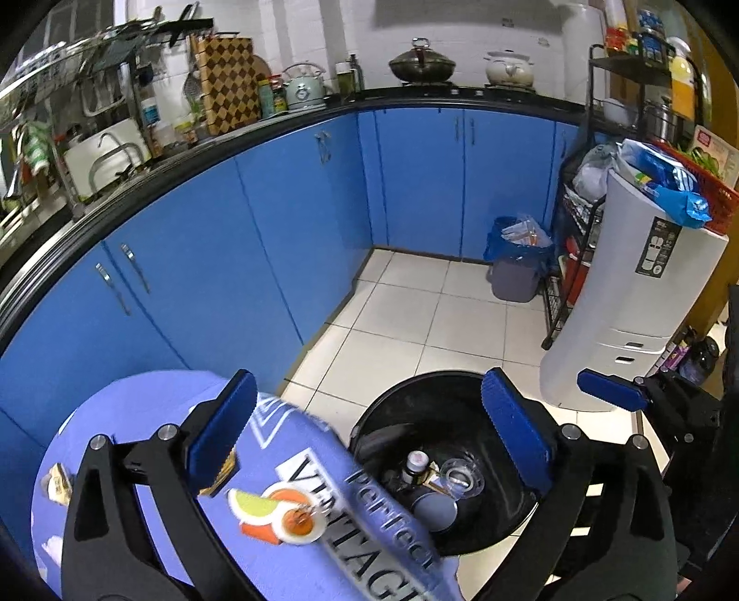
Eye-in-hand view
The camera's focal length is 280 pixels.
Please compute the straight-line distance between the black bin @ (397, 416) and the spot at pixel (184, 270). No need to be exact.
50 centimetres
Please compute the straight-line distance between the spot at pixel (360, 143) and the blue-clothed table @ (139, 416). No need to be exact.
124 centimetres
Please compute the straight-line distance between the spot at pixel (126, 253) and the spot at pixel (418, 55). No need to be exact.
122 centimetres
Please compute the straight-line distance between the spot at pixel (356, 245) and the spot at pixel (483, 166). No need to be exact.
66 centimetres
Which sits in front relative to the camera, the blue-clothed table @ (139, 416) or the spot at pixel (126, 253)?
the blue-clothed table @ (139, 416)
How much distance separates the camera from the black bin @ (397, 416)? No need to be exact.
35 centimetres
